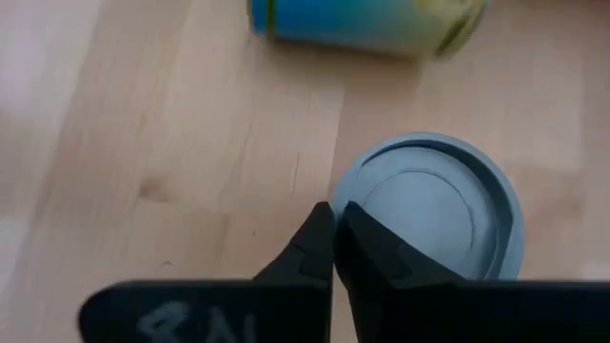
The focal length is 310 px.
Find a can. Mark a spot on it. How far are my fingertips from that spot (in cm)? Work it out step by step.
Where the fingertips would meet: pixel (336, 226), depth ~ 10.9 cm
Can: pixel (407, 28), depth ~ 13.5 cm
Forward = object depth - fingertip depth = 13.5 - 10.9 = 2.6 cm
Right of the fingertips ~ 3.3 cm
Down from the fingertips ~ -8.2 cm
Distance = sqrt(forward**2 + right**2 + down**2) = sqrt(2.6**2 + 3.3**2 + (-8.2)**2) = 9.2 cm
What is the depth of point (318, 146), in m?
0.167
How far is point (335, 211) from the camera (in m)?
0.102
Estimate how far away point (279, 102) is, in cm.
16.9
